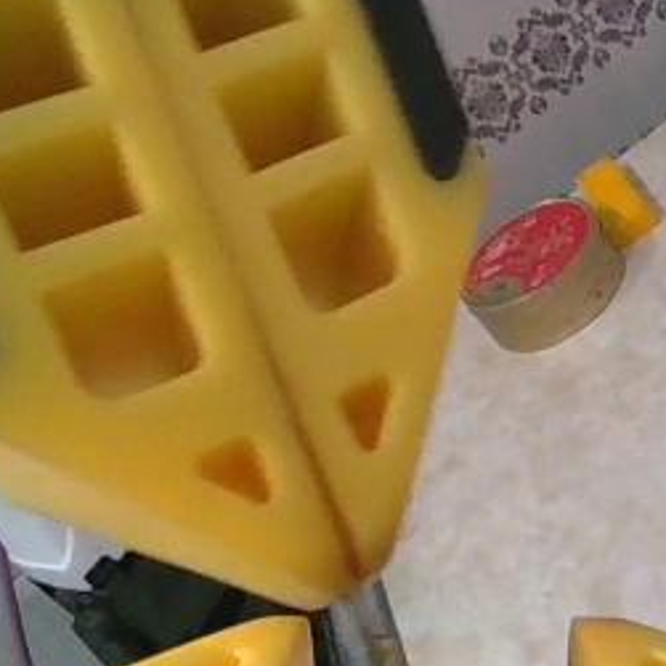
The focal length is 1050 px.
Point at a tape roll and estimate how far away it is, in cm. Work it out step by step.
Pixel: (545, 277)
Opposite edges: (480, 319), (604, 234)
Size in the image = √((604 − 480)² + (319 − 234)²) = 150 px
True size ≈ 9.1 cm
Depth = focal length × true size / size in the image = 1050 × 9.1 / 150 = 63.7 cm
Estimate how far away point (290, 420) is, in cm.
8.8
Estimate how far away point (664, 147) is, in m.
0.72
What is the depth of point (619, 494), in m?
0.50
